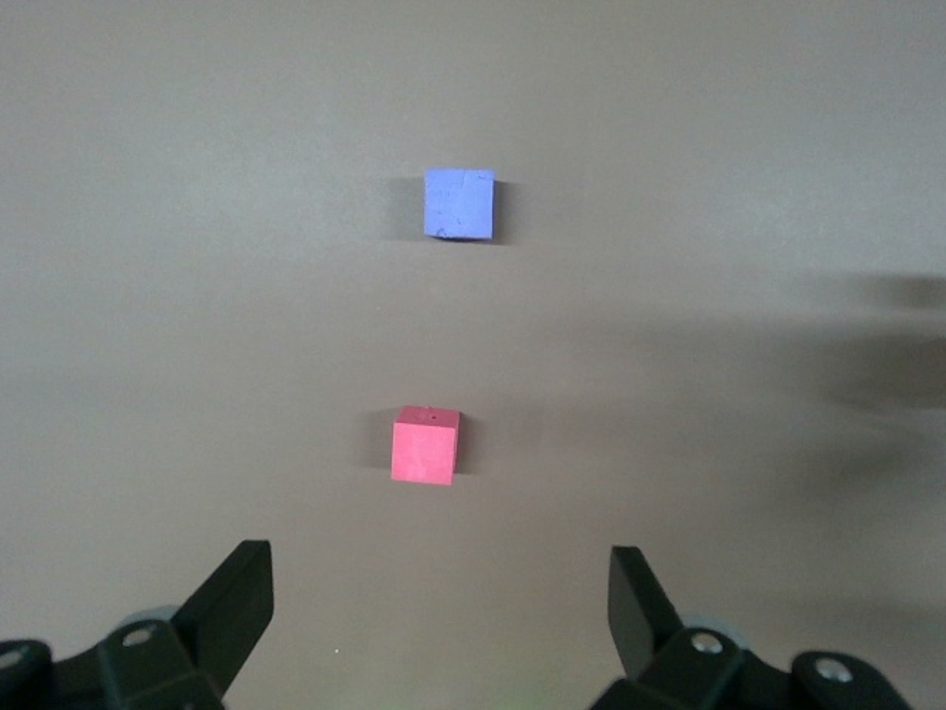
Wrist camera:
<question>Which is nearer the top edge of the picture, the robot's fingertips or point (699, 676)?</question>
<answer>The robot's fingertips.</answer>
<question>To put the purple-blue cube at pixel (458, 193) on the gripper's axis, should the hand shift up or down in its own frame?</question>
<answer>Up.</answer>
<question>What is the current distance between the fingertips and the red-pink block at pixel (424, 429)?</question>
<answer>15.3 inches.</answer>
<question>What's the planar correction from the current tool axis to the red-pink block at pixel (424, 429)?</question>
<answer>Left: 1.6 inches, down: 1.5 inches.</answer>
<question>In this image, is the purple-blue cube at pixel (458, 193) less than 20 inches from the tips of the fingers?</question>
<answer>Yes.</answer>
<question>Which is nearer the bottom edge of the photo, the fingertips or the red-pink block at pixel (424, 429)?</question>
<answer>The fingertips.</answer>
